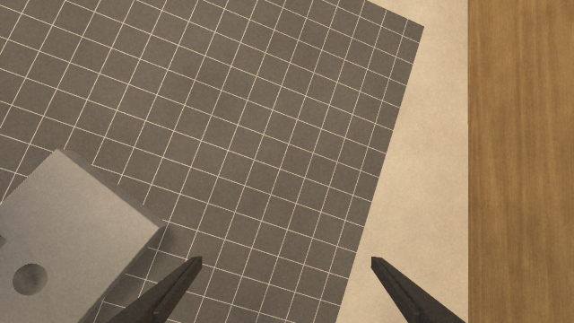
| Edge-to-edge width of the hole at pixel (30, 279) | 0.018 m |
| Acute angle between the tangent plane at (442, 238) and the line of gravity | 90° |
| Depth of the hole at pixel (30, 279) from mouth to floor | 0.011 m |
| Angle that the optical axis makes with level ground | 81° |
